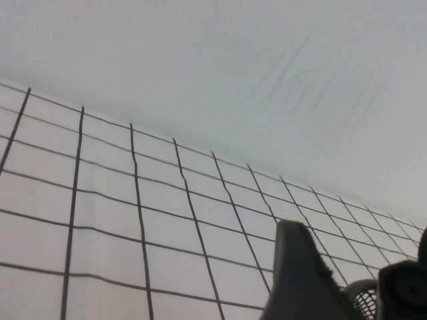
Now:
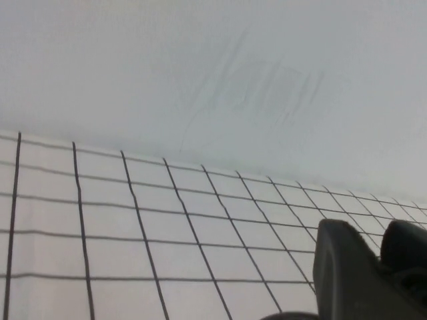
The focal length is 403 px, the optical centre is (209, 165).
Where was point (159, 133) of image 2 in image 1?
[212, 125]
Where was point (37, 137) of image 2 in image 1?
[99, 112]
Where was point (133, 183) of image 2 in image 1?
[183, 168]
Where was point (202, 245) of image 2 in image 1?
[248, 235]
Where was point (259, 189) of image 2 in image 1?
[301, 196]
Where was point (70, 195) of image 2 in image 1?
[127, 167]
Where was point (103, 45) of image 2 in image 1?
[175, 31]
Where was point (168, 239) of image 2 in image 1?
[216, 223]
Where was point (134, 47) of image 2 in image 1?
[204, 37]
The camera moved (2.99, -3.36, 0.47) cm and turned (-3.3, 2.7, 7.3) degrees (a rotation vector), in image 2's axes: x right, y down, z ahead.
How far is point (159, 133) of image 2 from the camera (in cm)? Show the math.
Match in image 1: (212, 125)
Lens distortion: small
Corrected for the turn = (212, 125) rotated by (3.3, -2.7, -7.3) degrees = (186, 103)
Disparity in y = 103 - 133 = -30 px
Pixels from centre = 103 - 165 = -62 px
Depth = (focal length · move down - pixels from centre · move ahead) / disparity = (403 · (-3.36) - (-62) · 0.47) / (-30) = (-1354.08 - (-29.14)) / (-30) = -1324.94 / (-30) = 44.2 cm
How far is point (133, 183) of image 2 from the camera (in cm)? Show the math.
Match in image 1: (183, 168)
Lens distortion: small
Corrected for the turn = (183, 168) rotated by (3.3, -2.7, -7.3) degrees = (163, 149)
Disparity in y = 149 - 183 = -34 px
Pixels from centre = 149 - 165 = -16 px
Depth = (focal length · move down - pixels from centre · move ahead) / disparity = (403 · (-3.36) - (-16) · 0.47) / (-34) = (-1354.08 - (-7.52)) / (-34) = -1346.56 / (-34) = 39.6 cm
